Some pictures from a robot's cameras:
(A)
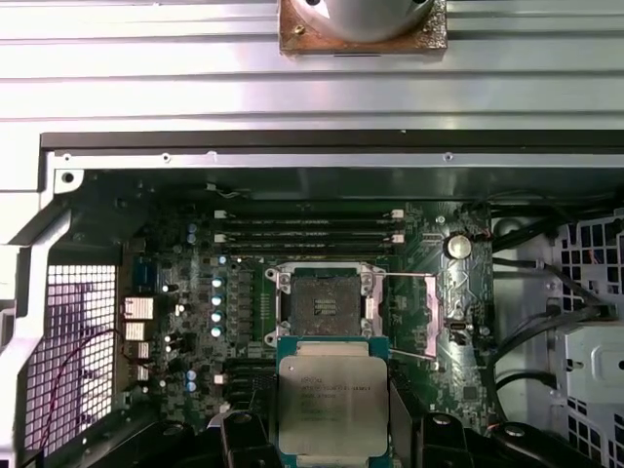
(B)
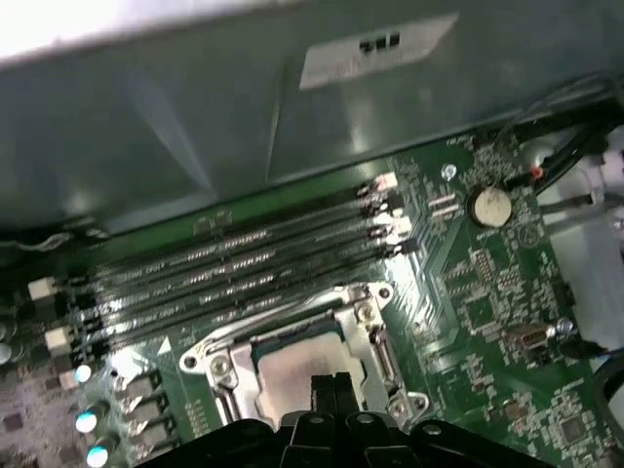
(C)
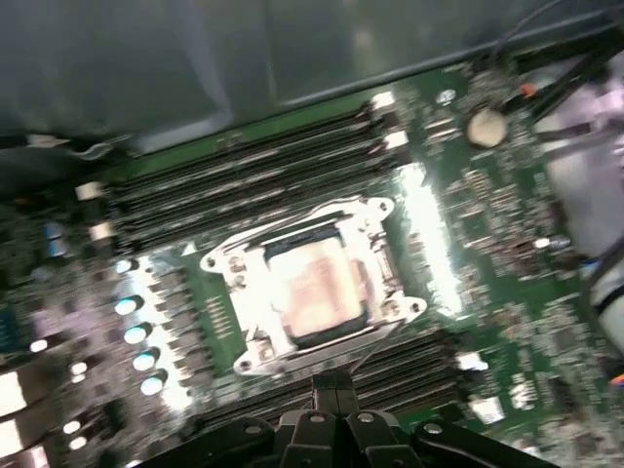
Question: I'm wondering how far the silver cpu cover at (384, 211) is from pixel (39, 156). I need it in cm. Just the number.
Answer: 16.1

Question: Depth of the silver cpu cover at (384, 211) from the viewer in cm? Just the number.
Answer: 20.5

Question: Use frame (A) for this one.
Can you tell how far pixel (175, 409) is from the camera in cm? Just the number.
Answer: 32.6

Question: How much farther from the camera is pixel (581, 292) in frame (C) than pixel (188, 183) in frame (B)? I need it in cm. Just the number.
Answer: 7.3

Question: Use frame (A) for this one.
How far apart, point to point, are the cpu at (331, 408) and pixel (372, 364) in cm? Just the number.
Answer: 2.3

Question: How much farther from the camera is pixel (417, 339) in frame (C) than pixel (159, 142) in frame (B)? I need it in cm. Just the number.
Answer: 11.6

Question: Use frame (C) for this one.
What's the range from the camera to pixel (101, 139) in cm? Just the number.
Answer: 17.5

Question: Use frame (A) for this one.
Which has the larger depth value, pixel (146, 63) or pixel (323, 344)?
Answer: pixel (146, 63)

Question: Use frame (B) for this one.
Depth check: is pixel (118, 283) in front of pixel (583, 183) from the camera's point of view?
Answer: yep

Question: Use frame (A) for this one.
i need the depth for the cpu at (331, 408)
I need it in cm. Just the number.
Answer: 15.0

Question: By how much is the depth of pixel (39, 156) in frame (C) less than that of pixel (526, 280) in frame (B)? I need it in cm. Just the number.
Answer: 3.6

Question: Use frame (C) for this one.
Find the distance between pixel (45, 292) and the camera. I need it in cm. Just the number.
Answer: 19.3

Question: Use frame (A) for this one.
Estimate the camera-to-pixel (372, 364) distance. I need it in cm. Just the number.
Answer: 15.1

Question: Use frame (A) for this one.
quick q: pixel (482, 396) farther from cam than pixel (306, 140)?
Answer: yep

